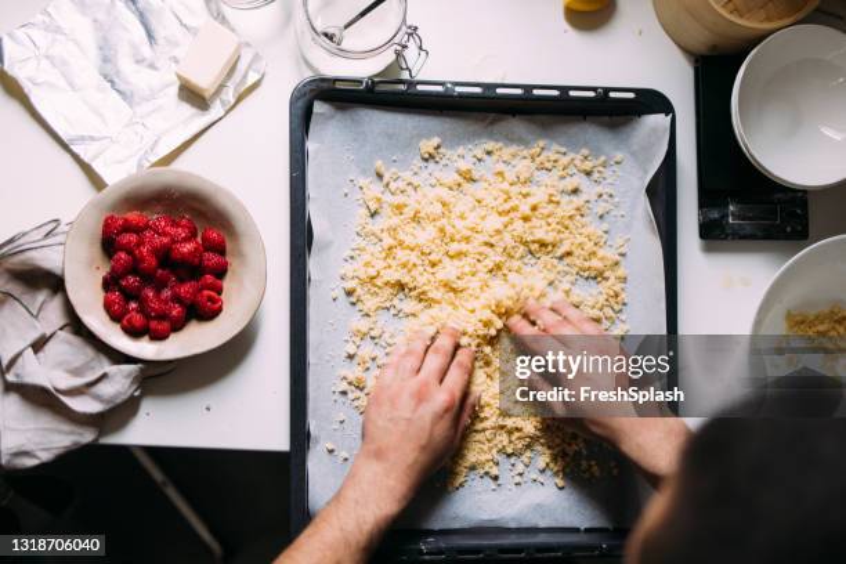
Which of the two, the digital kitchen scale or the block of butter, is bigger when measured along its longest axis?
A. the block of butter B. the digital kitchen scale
B
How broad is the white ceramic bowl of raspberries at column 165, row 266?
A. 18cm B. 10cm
A
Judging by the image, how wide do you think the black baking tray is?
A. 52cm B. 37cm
B
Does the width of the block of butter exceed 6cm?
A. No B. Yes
A
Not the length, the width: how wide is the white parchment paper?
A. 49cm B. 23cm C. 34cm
C
